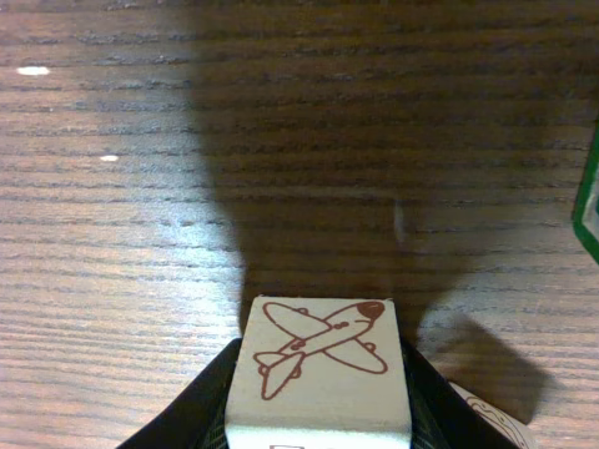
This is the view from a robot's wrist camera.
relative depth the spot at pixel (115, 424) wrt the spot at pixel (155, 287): 34 millimetres
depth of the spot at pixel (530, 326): 85 millimetres
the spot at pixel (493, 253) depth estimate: 77 millimetres
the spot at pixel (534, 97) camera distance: 61 millimetres
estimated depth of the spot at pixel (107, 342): 103 millimetres
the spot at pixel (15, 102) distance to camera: 70 millimetres
